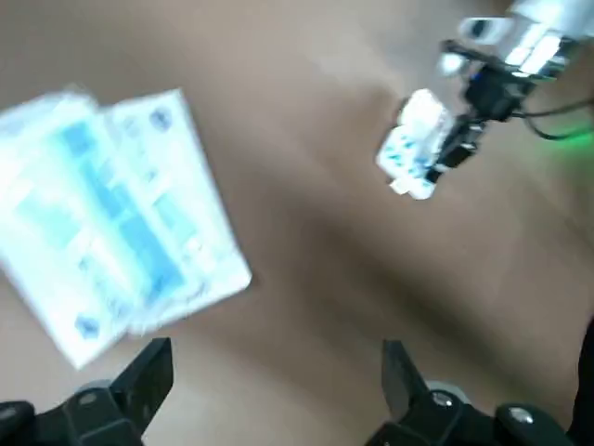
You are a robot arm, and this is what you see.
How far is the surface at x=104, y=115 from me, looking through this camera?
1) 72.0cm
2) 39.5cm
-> 2) 39.5cm
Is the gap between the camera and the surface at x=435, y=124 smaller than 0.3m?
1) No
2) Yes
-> 1) No
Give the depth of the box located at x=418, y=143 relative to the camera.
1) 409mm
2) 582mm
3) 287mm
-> 2) 582mm
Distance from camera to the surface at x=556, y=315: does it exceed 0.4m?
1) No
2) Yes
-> 2) Yes
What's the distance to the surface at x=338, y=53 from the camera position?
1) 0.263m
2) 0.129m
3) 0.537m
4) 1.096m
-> 3) 0.537m
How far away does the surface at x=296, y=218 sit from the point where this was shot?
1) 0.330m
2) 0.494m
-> 2) 0.494m
